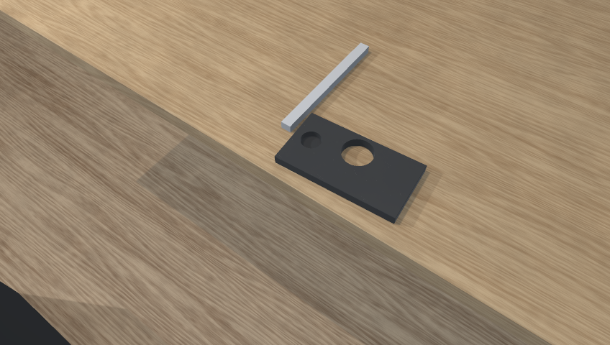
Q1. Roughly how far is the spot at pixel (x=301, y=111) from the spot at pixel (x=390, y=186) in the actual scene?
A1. 0.152 metres

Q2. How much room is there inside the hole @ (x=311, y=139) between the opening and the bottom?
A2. 0.008 metres

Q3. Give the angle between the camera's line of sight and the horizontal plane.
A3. 55°

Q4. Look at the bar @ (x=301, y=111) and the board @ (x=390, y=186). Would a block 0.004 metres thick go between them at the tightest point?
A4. yes

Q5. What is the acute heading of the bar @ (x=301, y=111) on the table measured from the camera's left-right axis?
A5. 54°

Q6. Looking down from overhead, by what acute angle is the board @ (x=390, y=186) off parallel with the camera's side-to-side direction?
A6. 33°

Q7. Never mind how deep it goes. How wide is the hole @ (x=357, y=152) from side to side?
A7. 0.040 metres

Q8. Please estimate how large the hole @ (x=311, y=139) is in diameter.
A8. 0.026 metres

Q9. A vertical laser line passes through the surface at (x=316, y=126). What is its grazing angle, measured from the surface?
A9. 90°

